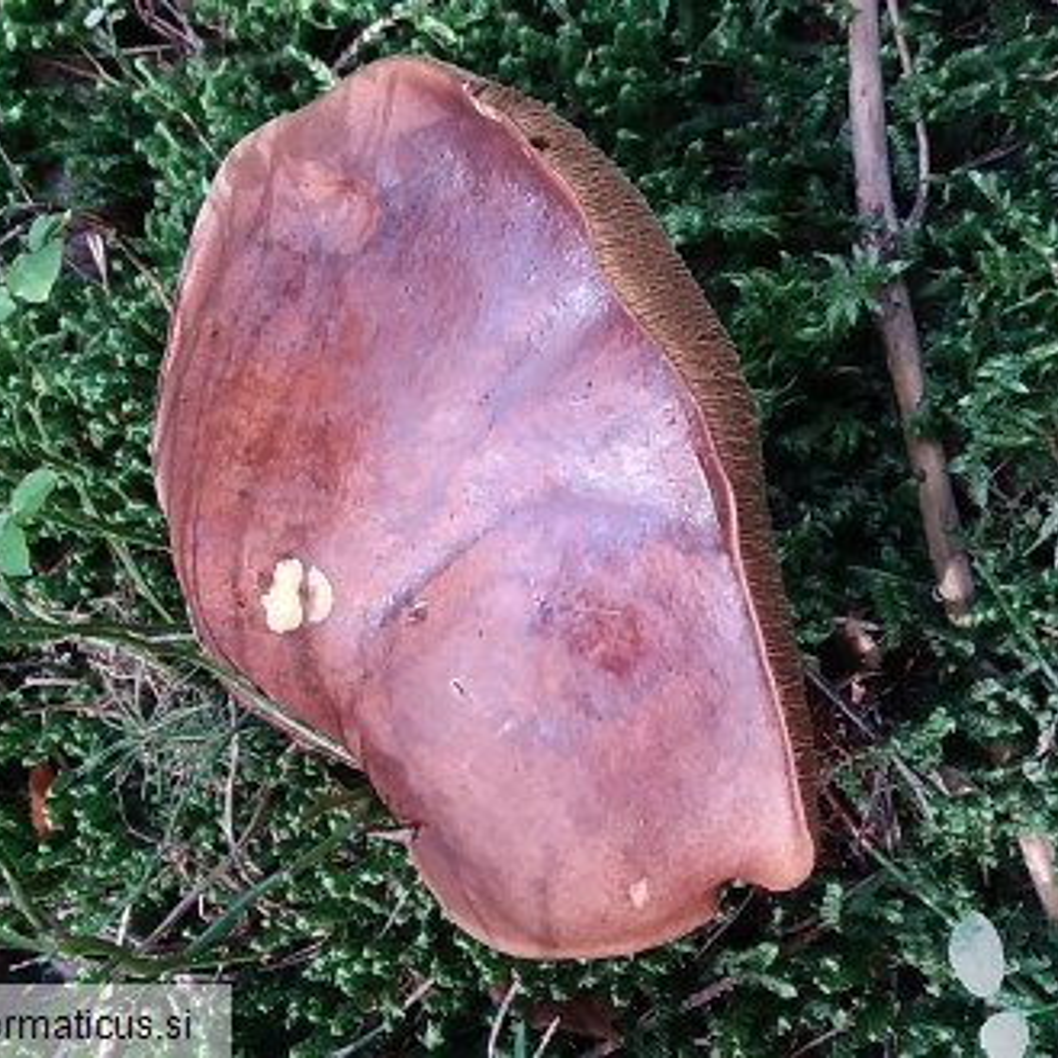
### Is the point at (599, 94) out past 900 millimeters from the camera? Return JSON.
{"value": false}

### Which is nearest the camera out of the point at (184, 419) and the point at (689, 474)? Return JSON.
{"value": "point at (689, 474)"}

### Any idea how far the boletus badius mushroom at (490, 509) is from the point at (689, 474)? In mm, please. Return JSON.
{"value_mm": 32}

